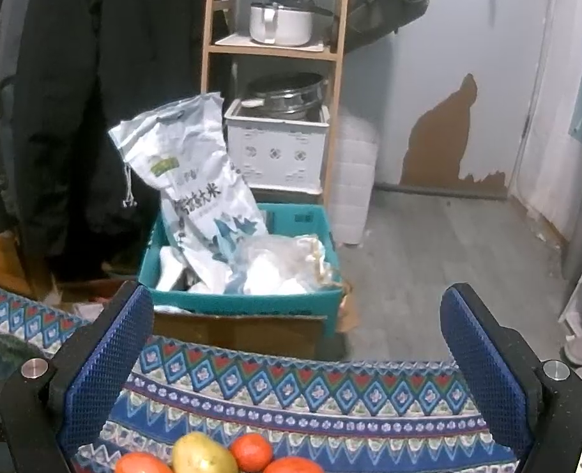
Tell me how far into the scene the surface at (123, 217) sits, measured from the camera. Around 29.2 in
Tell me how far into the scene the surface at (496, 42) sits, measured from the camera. Around 54.0 in
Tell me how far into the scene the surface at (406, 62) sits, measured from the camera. Around 57.5 in
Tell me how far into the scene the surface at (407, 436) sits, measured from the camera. Around 16.8 in
